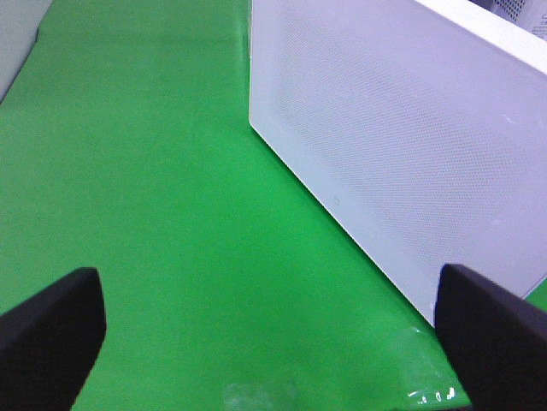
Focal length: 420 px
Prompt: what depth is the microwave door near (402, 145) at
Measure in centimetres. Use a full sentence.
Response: In this image, the depth of the microwave door near (402, 145) is roughly 33.2 cm.

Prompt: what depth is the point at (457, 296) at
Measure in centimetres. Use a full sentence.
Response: In this image, the depth of the point at (457, 296) is roughly 10.9 cm.

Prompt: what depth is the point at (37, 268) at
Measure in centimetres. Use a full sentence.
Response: In this image, the depth of the point at (37, 268) is roughly 41.7 cm.

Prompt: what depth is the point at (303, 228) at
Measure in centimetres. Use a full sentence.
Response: In this image, the depth of the point at (303, 228) is roughly 46.1 cm.

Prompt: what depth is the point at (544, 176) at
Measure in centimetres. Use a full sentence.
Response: In this image, the depth of the point at (544, 176) is roughly 24.4 cm.

